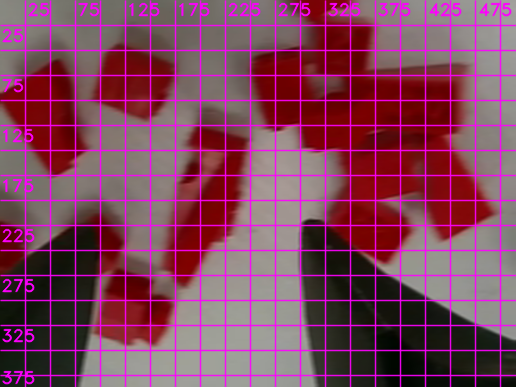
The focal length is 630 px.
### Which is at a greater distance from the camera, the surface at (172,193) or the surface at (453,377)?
That would be the surface at (172,193).

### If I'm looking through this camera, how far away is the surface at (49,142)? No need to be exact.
Depth: 19 cm.

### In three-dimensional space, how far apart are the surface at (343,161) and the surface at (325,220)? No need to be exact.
Estimated: 3 cm.

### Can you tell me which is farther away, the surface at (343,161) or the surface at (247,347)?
That would be the surface at (247,347).

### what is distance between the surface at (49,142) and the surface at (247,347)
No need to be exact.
Just about 11 cm.

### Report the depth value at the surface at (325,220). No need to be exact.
I'd estimate 22 cm.

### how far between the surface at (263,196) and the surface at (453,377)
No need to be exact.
roughly 16 cm

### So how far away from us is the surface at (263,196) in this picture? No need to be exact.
The camera is 21 cm from the surface at (263,196).

